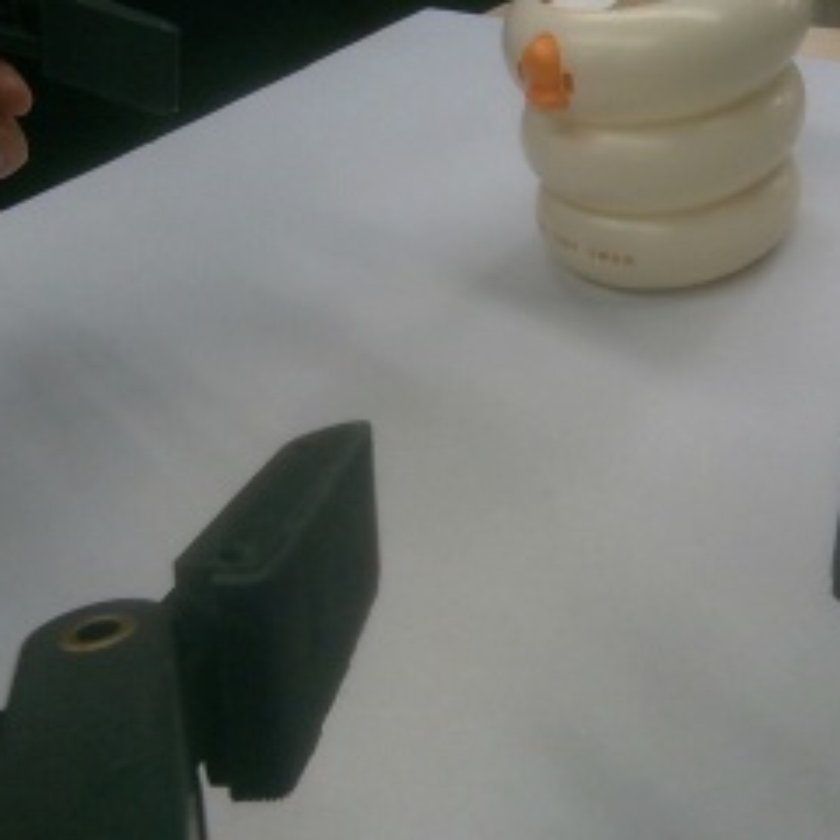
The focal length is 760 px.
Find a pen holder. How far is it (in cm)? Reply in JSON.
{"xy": [659, 78], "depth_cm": 22.8}
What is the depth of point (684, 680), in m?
0.179
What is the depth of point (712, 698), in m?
0.175
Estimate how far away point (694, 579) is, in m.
0.198
